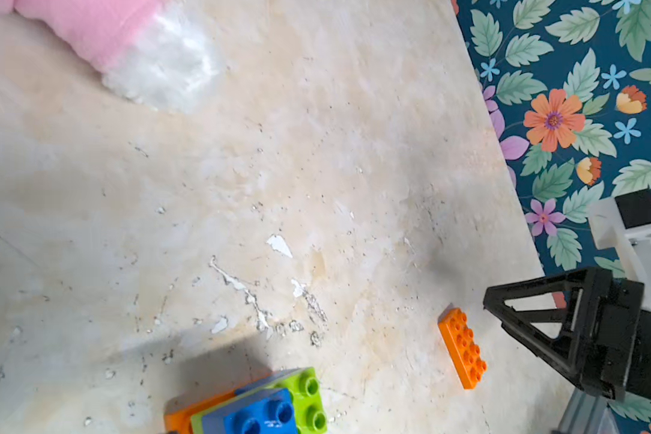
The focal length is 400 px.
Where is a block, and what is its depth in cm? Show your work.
Pixel: (471, 367)
Opposite edges: (448, 313), (477, 382)
Size in pixels = √((477 - 448)² + (382 - 313)²) = 75 px
Physical size ≈ 6.9 cm
Distance from the camera = focal length · physical size / size in pixels = 400 · 6.9 / 75 = 36.8 cm
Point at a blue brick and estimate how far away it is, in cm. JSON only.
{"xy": [251, 430], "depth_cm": 16.1}
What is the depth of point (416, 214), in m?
0.403
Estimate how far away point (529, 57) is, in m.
0.662
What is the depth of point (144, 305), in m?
0.199
